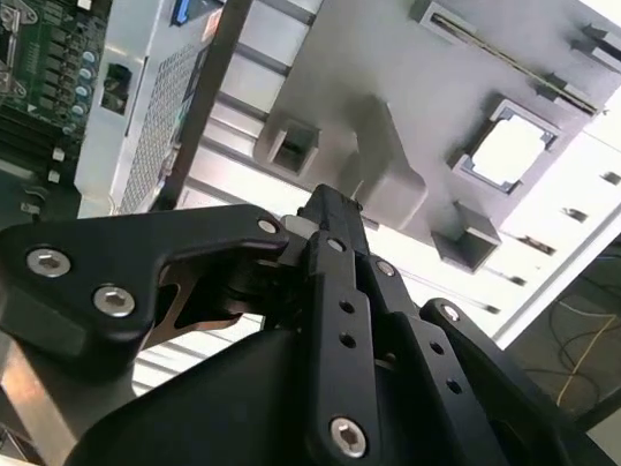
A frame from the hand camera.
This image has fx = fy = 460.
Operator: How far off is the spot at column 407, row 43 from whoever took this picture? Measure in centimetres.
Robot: around 32.3cm
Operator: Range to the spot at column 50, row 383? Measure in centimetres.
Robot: around 6.5cm
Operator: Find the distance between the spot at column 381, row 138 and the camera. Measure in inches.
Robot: around 11.0in
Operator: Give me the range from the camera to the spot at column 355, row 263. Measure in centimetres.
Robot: around 12.9cm
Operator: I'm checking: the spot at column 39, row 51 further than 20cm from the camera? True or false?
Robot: true
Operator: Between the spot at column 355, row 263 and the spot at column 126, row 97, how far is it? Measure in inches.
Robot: around 4.8in
